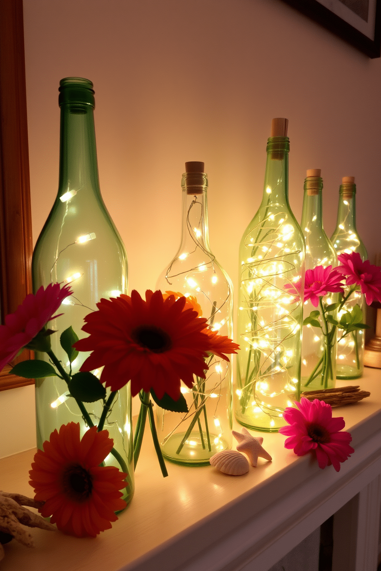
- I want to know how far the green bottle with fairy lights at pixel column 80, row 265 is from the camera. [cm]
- 42.4 cm
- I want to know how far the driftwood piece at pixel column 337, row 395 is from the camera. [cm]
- 63.8 cm
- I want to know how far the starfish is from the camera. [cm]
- 48.7 cm
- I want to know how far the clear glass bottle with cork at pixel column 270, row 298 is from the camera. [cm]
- 58.1 cm
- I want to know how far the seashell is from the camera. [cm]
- 46.7 cm
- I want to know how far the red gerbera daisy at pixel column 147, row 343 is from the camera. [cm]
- 36.2 cm
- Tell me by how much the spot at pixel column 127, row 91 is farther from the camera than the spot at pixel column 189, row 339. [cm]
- 20.7 cm
